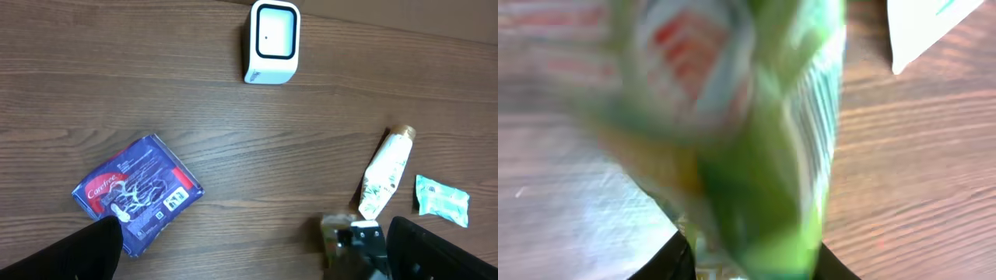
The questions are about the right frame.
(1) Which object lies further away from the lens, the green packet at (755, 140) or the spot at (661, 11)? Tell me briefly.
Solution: The green packet at (755, 140) is further.
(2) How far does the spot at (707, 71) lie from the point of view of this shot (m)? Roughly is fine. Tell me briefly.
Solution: 0.10 meters from the camera.
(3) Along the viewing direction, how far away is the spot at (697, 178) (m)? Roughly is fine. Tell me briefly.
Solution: 0.12 meters.
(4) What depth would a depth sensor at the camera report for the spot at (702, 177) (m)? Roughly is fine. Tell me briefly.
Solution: Estimated at 0.12 meters.
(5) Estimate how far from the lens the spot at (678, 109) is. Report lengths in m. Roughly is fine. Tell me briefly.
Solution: About 0.11 meters from the camera.
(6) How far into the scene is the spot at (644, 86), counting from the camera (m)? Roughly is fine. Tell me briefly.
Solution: Maybe 0.10 meters.
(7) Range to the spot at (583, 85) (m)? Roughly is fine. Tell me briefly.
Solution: About 0.09 meters from the camera.
